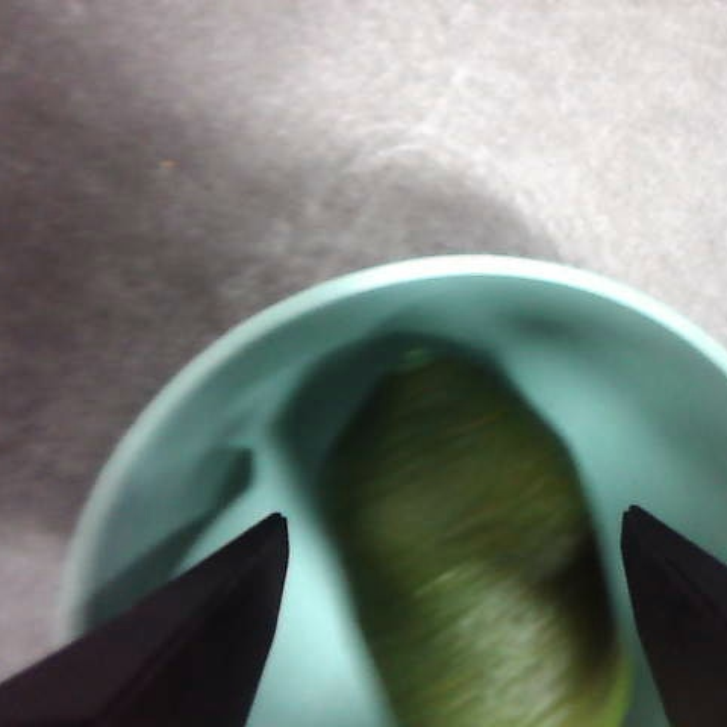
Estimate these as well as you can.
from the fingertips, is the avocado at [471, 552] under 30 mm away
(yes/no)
Yes
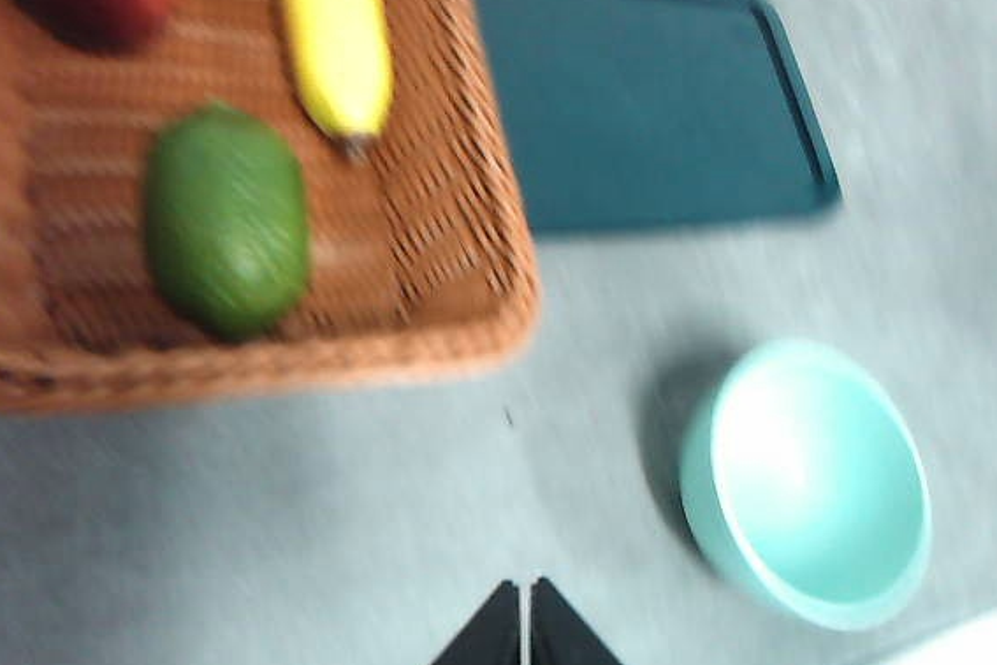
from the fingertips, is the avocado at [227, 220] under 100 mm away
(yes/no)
No
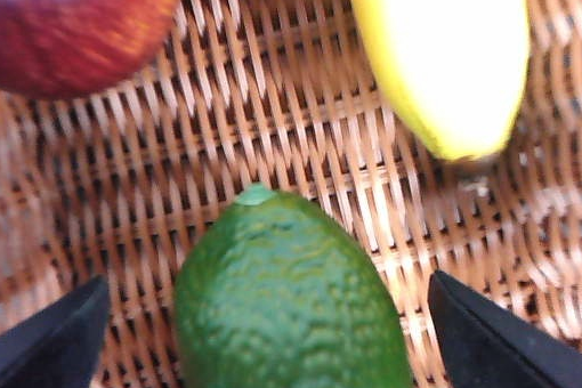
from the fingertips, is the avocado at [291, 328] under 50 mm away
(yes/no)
Yes
